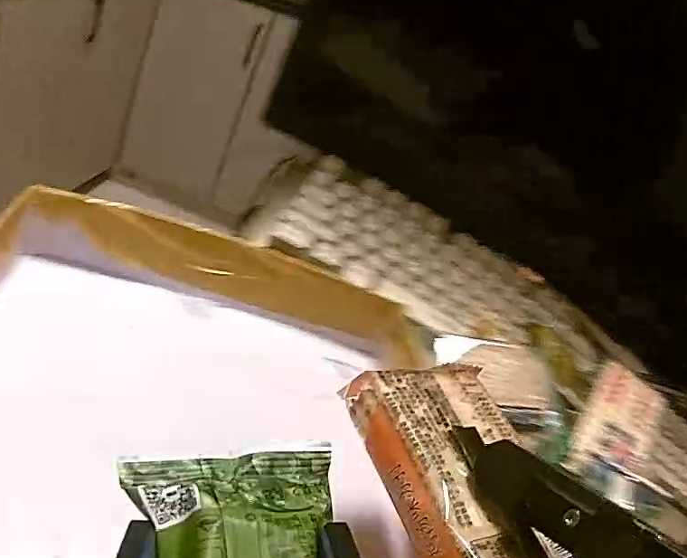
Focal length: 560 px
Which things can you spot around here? Packets, a shallow box, a keyboard, a dark screen, cabinets
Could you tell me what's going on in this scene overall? A tilted view shows a white-bottomed shallow box with brown tape along its rim, with shiny snack-like packets in the foreground and black gripper parts near them. Behind it are a pale keyboard, some clutter and a large dark screen, with light-coloured cabinet doors in the upper left.
Please determine whether the shallow cardboard box at pixel x=204, y=247 is closer to the camera than the spot at pixel x=458, y=516. True or false? false
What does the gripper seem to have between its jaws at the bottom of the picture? A green packet
